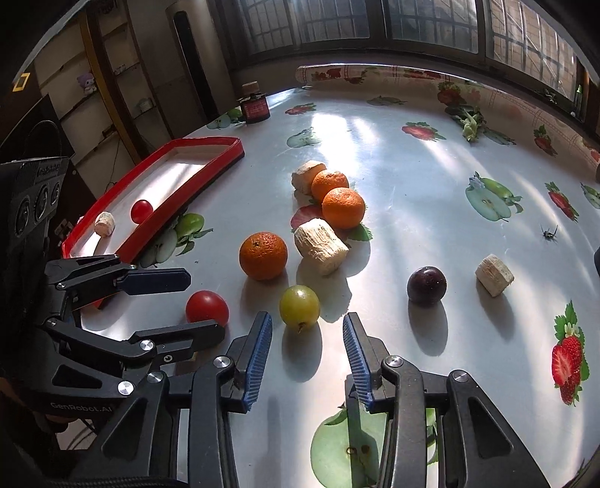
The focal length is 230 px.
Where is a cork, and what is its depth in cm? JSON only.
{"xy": [250, 88], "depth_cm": 36.3}
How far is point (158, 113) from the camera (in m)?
1.407
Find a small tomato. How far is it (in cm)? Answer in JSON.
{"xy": [141, 211], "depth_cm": 23.2}
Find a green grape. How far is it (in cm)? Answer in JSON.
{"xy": [299, 307], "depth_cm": 13.5}
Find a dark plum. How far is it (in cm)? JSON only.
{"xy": [426, 284], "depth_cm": 12.9}
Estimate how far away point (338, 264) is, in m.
0.161
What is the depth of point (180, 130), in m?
1.649
